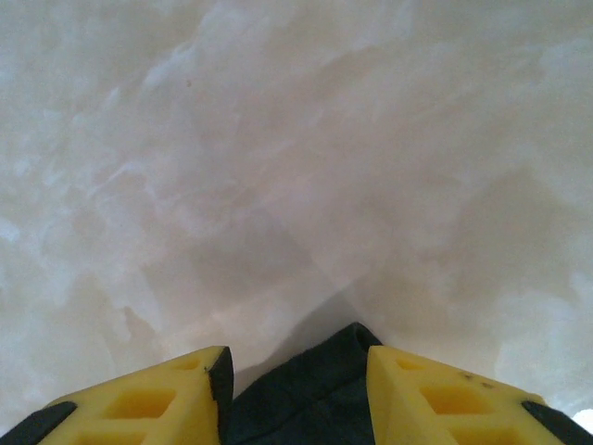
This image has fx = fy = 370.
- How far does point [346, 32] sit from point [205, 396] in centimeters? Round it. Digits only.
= 9
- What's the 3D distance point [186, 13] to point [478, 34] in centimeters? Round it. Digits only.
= 8
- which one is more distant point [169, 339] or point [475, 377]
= point [169, 339]
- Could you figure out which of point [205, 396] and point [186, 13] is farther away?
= point [186, 13]
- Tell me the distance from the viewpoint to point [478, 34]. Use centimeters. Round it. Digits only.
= 9
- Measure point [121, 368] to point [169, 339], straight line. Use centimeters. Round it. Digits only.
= 2
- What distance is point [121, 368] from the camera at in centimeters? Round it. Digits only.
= 12
